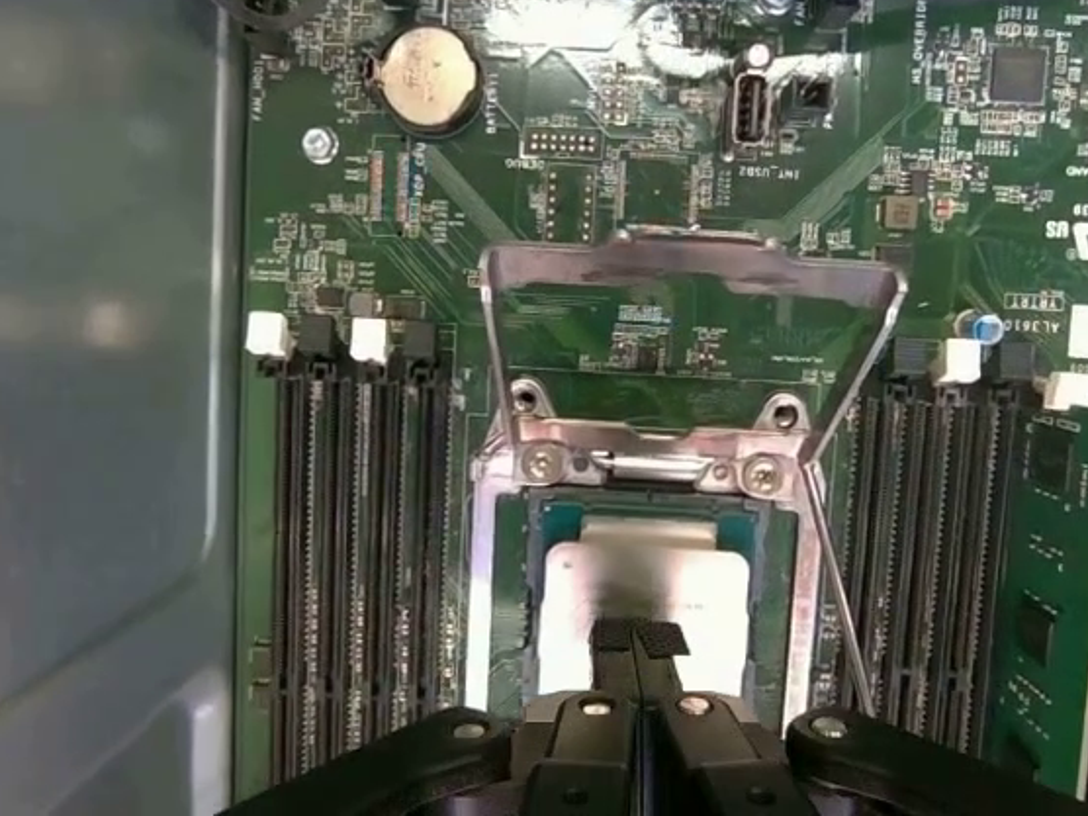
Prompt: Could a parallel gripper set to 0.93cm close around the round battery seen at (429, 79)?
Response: no

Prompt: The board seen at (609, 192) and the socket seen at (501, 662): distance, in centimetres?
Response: roughly 10.5cm

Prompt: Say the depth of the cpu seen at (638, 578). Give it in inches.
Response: roughly 6.4in

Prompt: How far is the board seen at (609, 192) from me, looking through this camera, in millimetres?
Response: roughly 165mm

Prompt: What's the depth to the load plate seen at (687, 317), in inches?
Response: roughly 6.6in

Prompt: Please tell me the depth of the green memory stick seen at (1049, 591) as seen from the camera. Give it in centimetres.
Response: roughly 14.9cm

